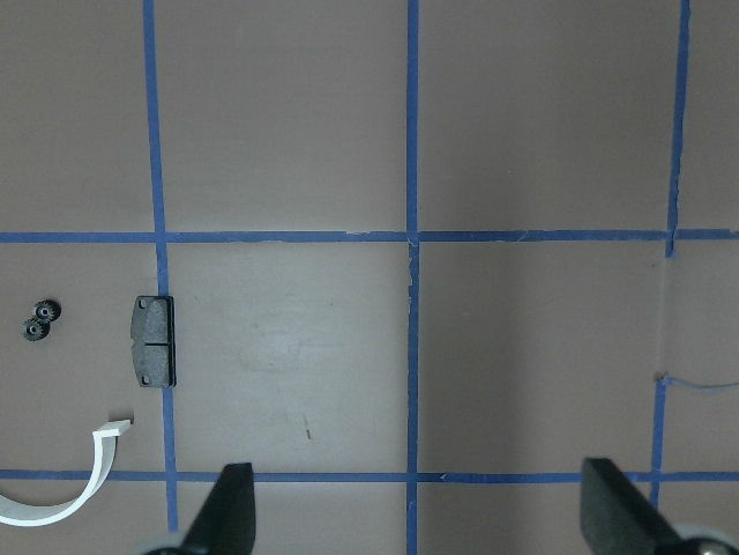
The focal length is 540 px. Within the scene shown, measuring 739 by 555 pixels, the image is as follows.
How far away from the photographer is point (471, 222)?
500 mm

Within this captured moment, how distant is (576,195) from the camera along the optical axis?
0.496m

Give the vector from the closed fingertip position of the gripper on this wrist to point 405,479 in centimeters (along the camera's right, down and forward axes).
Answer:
(2.1, 14.0, 36.9)

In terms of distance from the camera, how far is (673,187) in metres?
0.494

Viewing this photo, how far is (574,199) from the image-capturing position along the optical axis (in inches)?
19.56

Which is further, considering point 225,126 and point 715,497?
point 715,497

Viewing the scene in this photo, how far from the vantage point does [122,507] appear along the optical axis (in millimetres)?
536

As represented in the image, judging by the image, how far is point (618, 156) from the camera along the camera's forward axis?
49.2 centimetres

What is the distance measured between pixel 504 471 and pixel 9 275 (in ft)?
1.690

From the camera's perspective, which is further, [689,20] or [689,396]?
[689,396]

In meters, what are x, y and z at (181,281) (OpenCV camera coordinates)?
(-0.182, 0.002, 0.510)

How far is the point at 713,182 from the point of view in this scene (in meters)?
0.493

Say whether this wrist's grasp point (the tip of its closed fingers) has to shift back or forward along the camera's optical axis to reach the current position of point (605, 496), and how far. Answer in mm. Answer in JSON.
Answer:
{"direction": "back", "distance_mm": 31}

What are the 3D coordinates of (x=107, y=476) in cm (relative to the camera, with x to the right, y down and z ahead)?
(-26.4, 19.7, 53.3)

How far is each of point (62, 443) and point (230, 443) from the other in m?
0.167

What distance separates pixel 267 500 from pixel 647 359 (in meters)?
0.396

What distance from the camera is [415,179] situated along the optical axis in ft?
1.628

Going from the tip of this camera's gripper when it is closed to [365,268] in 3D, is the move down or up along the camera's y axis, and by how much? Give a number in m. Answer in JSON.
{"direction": "up", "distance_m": 0.068}

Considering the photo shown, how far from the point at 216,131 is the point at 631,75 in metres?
0.380

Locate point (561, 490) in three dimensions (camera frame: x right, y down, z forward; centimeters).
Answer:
(18.7, 20.9, 52.9)

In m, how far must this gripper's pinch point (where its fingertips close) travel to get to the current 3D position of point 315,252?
0.361

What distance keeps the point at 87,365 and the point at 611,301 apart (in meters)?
0.508

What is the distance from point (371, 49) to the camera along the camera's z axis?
1.585 ft

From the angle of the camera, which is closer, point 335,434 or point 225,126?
point 225,126

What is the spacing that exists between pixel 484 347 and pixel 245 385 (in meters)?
0.234
